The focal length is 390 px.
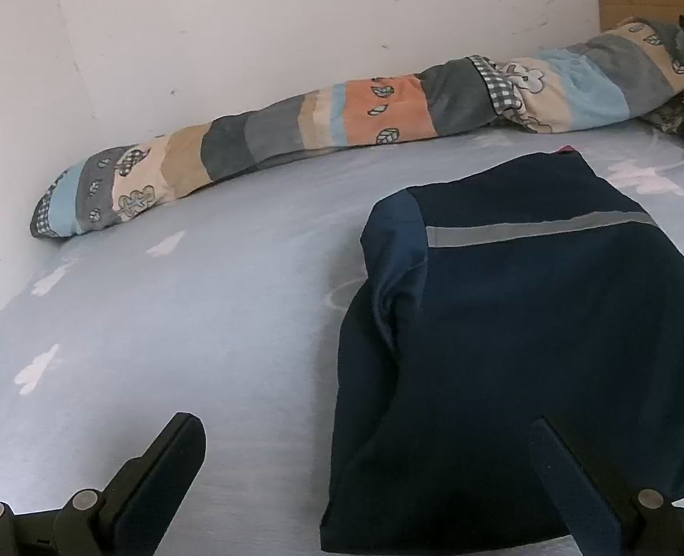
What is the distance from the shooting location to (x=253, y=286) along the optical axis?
1.324ft

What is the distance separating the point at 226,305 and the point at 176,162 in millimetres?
557

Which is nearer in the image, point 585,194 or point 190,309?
point 585,194

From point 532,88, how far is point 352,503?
2.510 ft

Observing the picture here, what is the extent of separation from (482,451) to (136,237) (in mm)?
742

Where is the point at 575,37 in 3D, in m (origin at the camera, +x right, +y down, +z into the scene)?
(0.816, -0.900, 1.003)

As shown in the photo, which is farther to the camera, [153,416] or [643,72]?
[643,72]

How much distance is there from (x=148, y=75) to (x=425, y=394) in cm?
141.5

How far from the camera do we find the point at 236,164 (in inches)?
30.55

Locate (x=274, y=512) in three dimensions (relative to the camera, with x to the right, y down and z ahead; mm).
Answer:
(-41, 133, 189)

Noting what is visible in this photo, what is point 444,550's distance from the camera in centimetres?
12.9

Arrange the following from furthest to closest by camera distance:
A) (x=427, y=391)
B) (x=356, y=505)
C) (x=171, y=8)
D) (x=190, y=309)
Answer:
1. (x=171, y=8)
2. (x=190, y=309)
3. (x=427, y=391)
4. (x=356, y=505)

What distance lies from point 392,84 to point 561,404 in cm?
75.0

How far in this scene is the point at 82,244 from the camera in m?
0.807

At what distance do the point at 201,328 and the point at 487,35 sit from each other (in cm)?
126.8

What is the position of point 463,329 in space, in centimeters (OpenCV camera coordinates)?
(6.8, 2.9, 20.8)

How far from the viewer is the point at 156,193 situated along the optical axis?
2.660ft

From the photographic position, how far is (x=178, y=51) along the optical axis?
1071 millimetres

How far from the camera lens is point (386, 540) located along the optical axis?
134 mm

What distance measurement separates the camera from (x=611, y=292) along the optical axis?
19.5cm

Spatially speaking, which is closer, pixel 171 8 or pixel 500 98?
pixel 500 98

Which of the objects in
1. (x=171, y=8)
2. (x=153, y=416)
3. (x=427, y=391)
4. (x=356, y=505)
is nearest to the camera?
(x=356, y=505)

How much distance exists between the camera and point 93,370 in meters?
0.354
